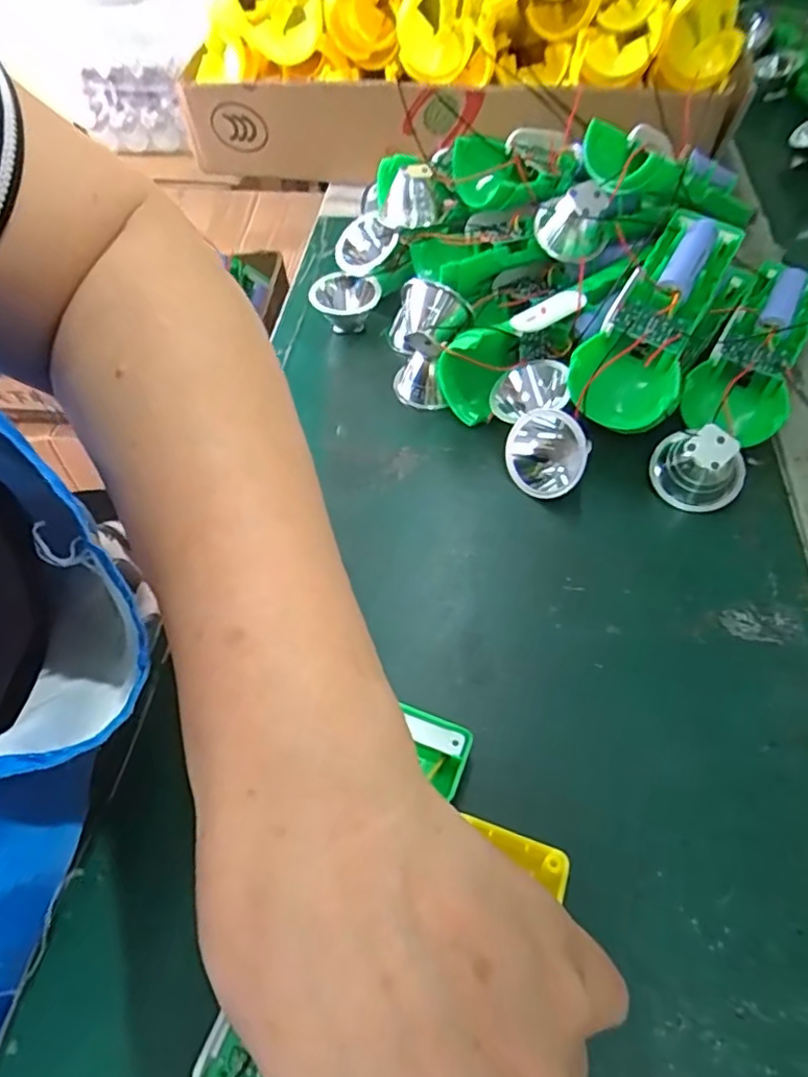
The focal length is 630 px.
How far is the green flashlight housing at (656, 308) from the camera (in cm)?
33.9
